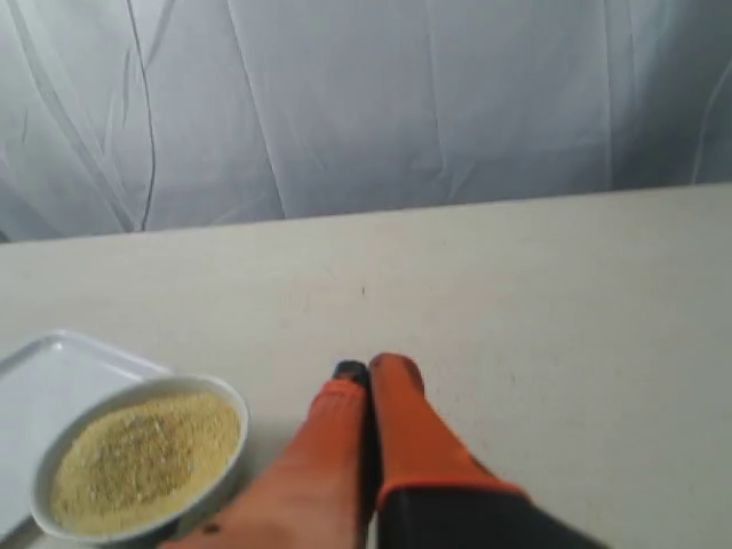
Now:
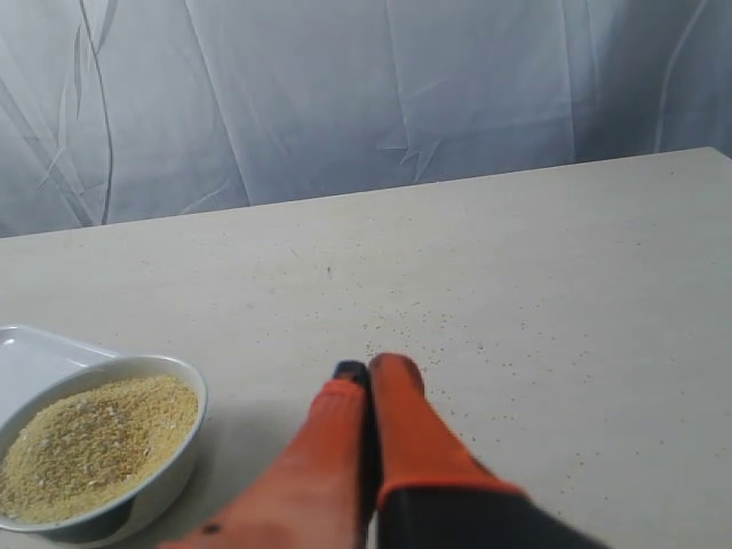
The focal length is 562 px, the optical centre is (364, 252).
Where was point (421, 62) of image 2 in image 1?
[460, 85]
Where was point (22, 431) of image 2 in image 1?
[75, 443]
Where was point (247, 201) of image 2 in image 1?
[283, 214]
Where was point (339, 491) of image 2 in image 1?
on the gripper
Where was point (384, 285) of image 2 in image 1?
[417, 310]
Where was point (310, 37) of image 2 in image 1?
[352, 58]
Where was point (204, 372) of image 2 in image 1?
[241, 389]
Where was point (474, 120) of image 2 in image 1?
[509, 144]
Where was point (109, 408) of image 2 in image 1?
[155, 425]
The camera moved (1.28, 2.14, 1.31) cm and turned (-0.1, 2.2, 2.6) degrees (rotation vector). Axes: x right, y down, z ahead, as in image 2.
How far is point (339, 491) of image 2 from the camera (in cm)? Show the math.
Same point in image 1: it moves with the camera, so can't triangulate
Depth by eye ≈ 7.1 cm
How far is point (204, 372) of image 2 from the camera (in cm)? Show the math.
Same point in image 1: (241, 389)
Lens distortion: small
With the camera's turn undone = (241, 389) rotated by (0.1, -2.2, -2.6) degrees = (225, 395)
Shift in y = 395 − 372 = 23 px
Pixels from centre = 395 − 252 = 143 px
Depth = (focal length × move down − pixels from centre × move ahead) ÷ shift = (562 × 2.14 − 143 × 1.31) ÷ 23 = (1202.68 − 187.33) ÷ 23 = 1015.35 ÷ 23 = 44.1 cm
